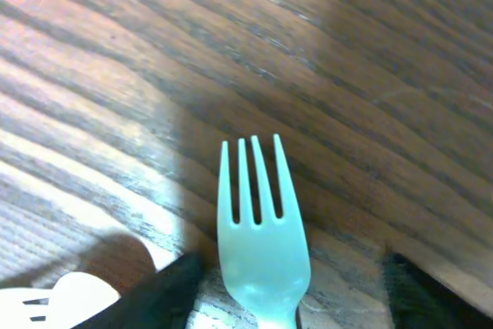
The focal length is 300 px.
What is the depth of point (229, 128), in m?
0.089
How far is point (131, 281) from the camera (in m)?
0.098
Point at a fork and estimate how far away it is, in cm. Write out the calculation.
Location: (265, 264)
Edge pixels: (218, 240), (302, 227)
Span in pixels = sqrt((302 - 218)**2 + (240 - 227)**2) = 85 px
Actual span ~ 2.4 cm
Depth = focal length * actual span / span in pixels = 300 * 2.4 / 85 = 8.5 cm
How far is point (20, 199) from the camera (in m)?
0.093
